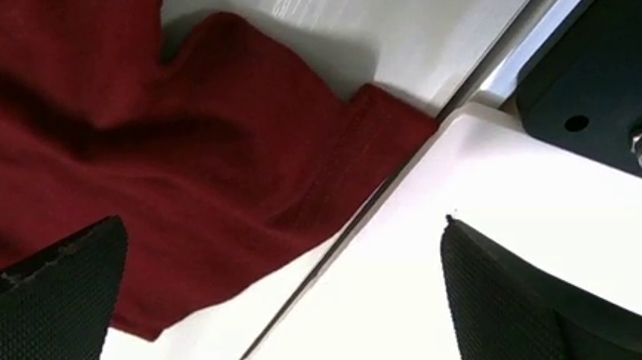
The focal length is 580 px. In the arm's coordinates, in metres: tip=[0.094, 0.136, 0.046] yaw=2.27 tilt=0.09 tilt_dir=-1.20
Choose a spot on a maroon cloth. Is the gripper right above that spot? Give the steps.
Maroon cloth: pixel (3, 110)
Going straight down, the gripper lands at: (296, 136)
Error right in the image: about -0.086 m
Error up in the image: about 0.007 m
Image right, in the arm's axes = (cos(yaw), sin(yaw)) = (cos(2.27), sin(2.27)) = (-0.644, 0.765)
Image up, in the arm's axes = (-sin(yaw), cos(yaw)) = (-0.765, -0.644)
Move = error right * image right + error up * image up = -0.086 * (-0.644, 0.765) + 0.007 * (-0.765, -0.644) = (0.050, -0.070) m
Goal = tip + move = (0.094, 0.136) + (0.050, -0.070) = (0.144, 0.066) m
Length of the move = sqrt(0.050^2 + (-0.070)^2) = 0.086 m
Lined up (within 0.02 m)? 0.086 >= 0.02, so no
